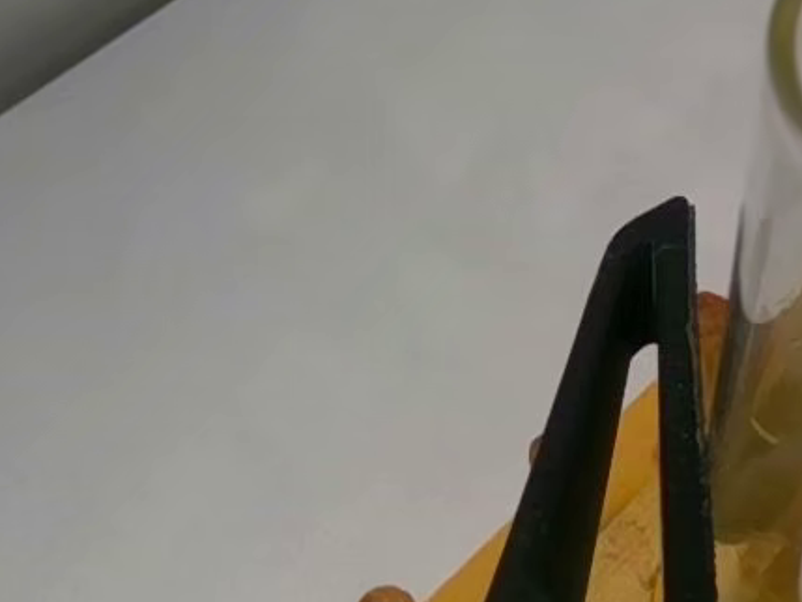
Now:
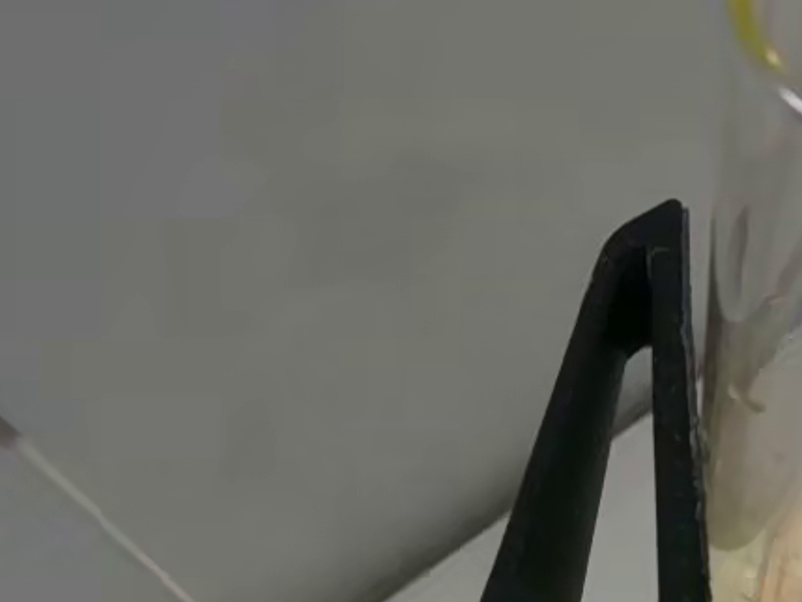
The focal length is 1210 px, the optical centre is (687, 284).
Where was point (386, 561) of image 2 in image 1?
out of view
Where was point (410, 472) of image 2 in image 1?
out of view
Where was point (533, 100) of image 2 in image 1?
out of view
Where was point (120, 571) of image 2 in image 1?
out of view
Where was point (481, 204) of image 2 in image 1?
out of view
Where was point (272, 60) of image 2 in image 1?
out of view
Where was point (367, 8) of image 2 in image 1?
out of view
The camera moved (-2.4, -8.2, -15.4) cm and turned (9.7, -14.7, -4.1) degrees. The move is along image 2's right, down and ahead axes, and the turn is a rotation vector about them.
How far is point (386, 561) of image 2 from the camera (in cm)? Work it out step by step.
In image 1: out of view, so can't triangulate
Depth by eye ≈ 43.8 cm
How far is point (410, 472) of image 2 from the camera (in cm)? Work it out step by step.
In image 1: out of view, so can't triangulate
Depth by eye ≈ 42.2 cm
